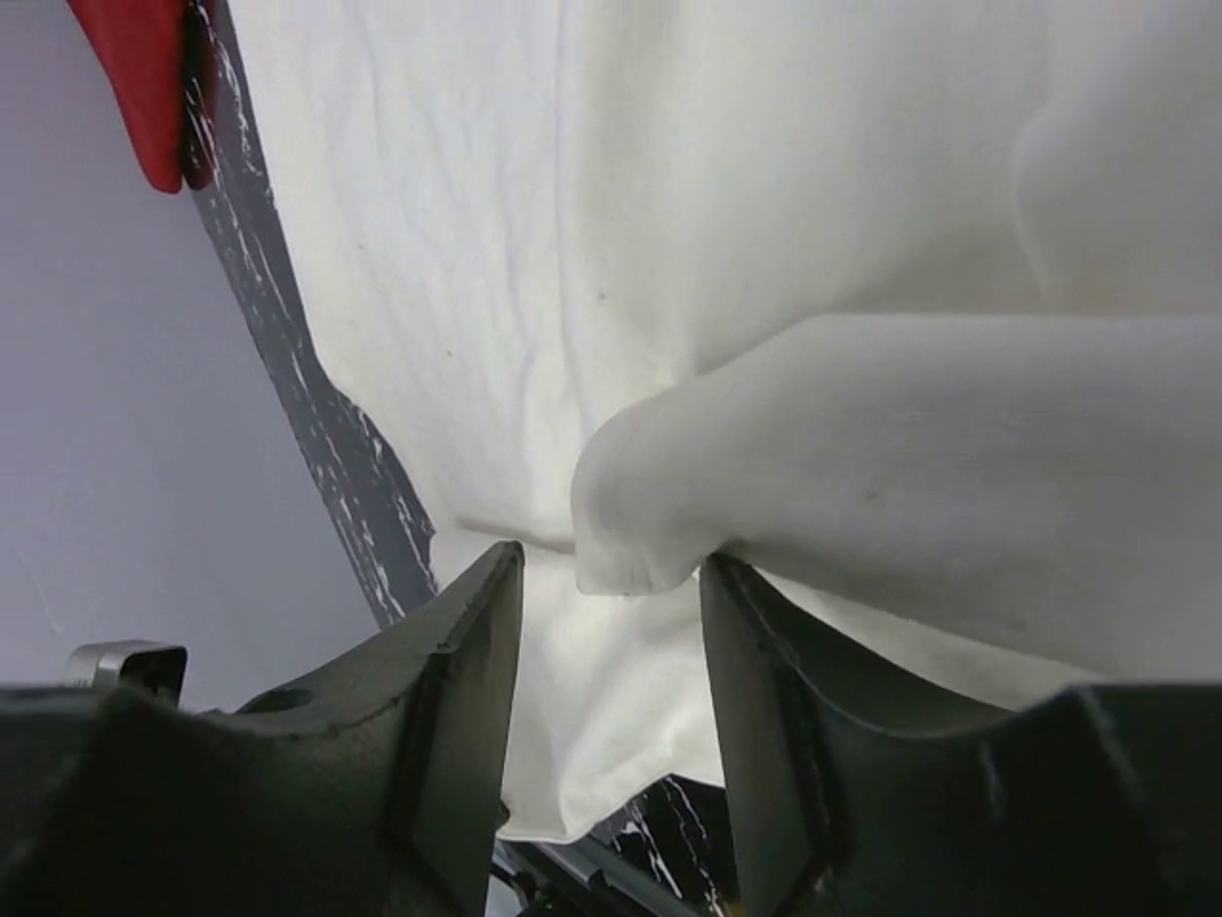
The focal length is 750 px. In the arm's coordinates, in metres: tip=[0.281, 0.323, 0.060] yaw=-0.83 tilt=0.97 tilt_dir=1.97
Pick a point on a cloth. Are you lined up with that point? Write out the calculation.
Cloth: pixel (537, 266)
Spot straight below the gripper: (672, 533)
Gap right in the image: about -0.097 m
Gap up in the image: about 0.025 m
Image right, in the arm's axes = (cos(yaw), sin(yaw)) = (cos(-0.83), sin(-0.83)) = (0.675, -0.738)
Image up, in the arm's axes = (-sin(yaw), cos(yaw)) = (0.738, 0.675)
Move = gap right * image right + gap up * image up = -0.097 * (0.675, -0.738) + 0.025 * (0.738, 0.675) = (-0.047, 0.088) m
New position = tip + move = (0.281, 0.323) + (-0.047, 0.088) = (0.234, 0.411) m
Distance to move = sqrt((-0.047)^2 + 0.088^2) = 0.100 m
Lined up (within 0.02 m)? 0.100 >= 0.02, so no
